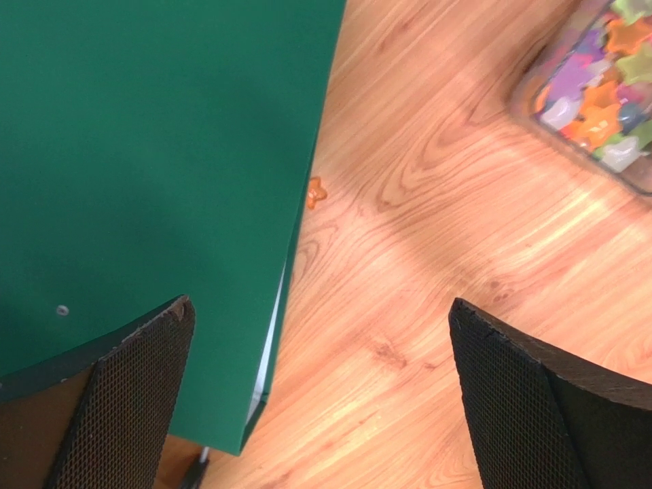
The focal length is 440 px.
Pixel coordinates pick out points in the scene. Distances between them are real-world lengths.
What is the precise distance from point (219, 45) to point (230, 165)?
6.9 cm

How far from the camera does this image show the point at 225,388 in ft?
0.877

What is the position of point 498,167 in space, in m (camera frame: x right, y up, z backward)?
(0.107, 0.048, -0.276)

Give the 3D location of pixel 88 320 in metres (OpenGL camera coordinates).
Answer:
(-0.150, -0.048, -0.275)

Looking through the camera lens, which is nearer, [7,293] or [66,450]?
[66,450]

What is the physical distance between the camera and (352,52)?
0.266 m

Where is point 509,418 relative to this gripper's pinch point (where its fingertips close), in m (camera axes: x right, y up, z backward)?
(0.044, -0.019, 0.049)

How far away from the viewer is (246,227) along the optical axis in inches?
10.21

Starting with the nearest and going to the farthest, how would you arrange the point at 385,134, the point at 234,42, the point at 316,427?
1. the point at 234,42
2. the point at 385,134
3. the point at 316,427

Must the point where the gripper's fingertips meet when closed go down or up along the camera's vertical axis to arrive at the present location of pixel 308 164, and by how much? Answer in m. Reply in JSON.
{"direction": "up", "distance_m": 0.066}

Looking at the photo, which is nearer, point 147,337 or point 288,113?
point 147,337

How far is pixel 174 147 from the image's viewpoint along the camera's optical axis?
10.25 inches

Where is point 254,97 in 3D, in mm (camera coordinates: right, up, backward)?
(-41, 84, -253)

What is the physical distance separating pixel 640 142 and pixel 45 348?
0.376 meters

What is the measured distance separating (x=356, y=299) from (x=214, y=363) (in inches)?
4.27

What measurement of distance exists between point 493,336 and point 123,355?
3.45 inches

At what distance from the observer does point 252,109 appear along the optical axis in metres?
0.253

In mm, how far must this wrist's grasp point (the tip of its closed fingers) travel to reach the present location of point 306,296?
176

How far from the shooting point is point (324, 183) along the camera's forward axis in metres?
0.295

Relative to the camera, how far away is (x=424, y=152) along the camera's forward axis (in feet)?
0.916

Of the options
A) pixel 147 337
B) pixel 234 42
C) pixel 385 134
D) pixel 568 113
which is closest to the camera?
pixel 147 337

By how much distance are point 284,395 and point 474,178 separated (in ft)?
0.730

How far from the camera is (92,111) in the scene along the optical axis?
264 millimetres

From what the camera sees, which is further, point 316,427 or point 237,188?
point 316,427

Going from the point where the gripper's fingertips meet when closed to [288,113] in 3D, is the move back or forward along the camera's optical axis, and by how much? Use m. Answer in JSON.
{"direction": "forward", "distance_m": 0.102}

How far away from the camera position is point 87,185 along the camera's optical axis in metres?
0.269
